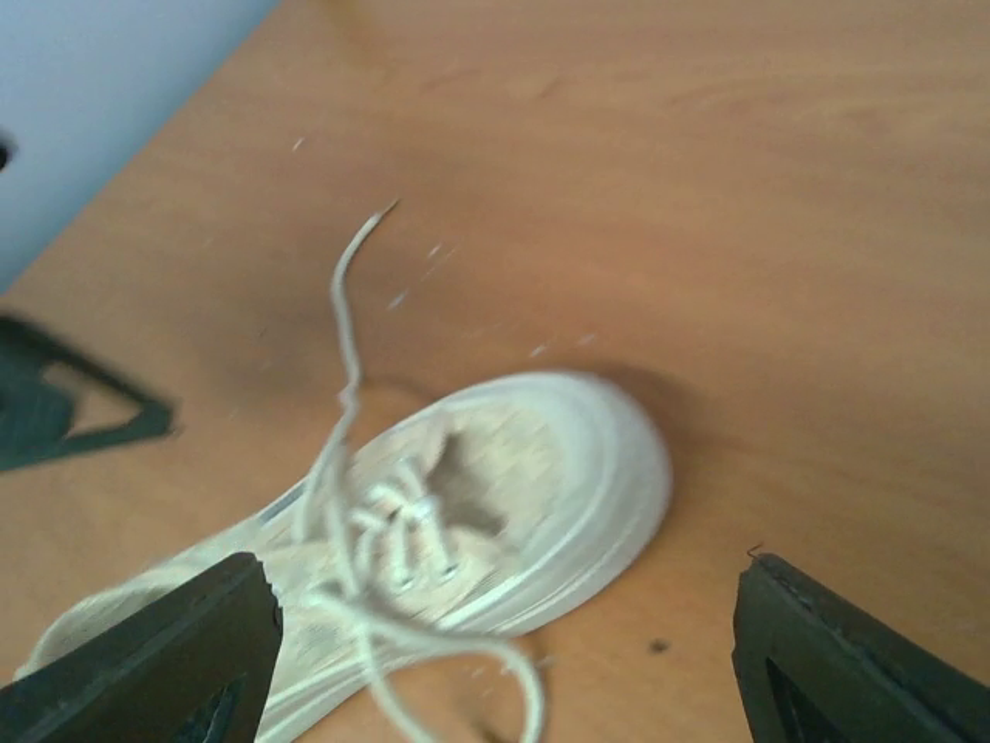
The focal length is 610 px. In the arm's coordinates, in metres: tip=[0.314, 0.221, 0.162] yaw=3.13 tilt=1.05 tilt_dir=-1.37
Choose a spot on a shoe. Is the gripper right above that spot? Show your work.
Shoe: at (444, 540)
Spot straight below the gripper: (652, 681)
Offset right in the picture ≈ -0.058 m
Offset up in the picture ≈ 0.040 m
Picture right, in the arm's axes = (cos(yaw), sin(yaw)) = (cos(3.13), sin(3.13)) = (-1.000, 0.012)
Picture up, in the arm's axes = (-sin(yaw), cos(yaw)) = (-0.012, -1.000)
Move = offset right * picture right + offset up * picture up = -0.058 * (-1.000, 0.012) + 0.040 * (-0.012, -1.000) = (0.058, -0.041) m
New position = tip + move = (0.314, 0.221) + (0.058, -0.041) = (0.372, 0.180) m
Length of the move = sqrt(0.058^2 + (-0.041)^2) = 0.071 m
Lined up (within 0.02 m)? 0.071 >= 0.02, so no
